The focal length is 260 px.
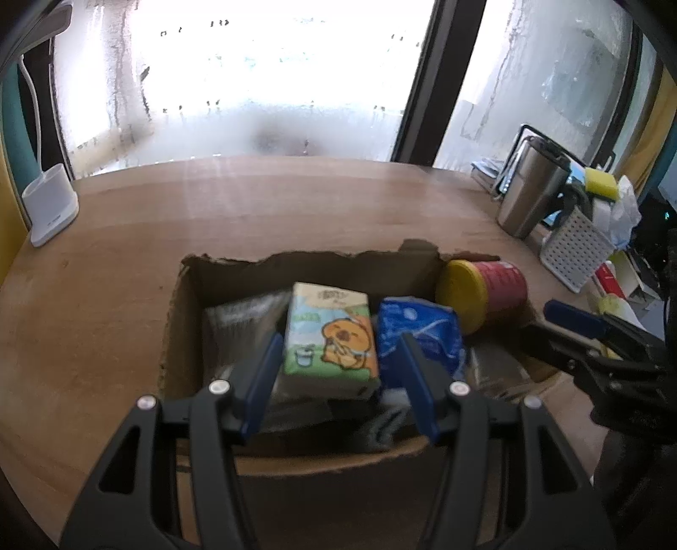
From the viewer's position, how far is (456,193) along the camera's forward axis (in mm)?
422

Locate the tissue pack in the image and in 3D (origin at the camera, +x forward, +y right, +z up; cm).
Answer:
[329,334], at (12.9, -0.4, -3.0)

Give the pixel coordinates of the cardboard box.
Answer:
[315,458]

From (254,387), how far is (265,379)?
0.011 metres

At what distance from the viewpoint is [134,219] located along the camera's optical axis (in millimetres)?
247

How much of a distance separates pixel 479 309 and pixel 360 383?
0.328 ft

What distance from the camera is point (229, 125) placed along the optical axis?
0.383 m

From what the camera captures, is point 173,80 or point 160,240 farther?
point 173,80

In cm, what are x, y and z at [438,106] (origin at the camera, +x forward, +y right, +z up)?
(39.0, 19.0, 31.6)

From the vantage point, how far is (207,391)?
71 millimetres

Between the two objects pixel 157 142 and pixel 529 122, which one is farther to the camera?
pixel 529 122

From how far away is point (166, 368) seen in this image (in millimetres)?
102

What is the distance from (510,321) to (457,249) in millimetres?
150

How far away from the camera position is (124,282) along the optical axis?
19.3 cm

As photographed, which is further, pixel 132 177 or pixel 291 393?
pixel 132 177

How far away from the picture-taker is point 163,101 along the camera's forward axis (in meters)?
0.301

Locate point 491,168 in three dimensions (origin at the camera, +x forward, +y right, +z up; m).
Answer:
(0.450, 0.325, 0.224)

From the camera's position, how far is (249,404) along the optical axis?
0.072 metres

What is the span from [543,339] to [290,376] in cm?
13.5
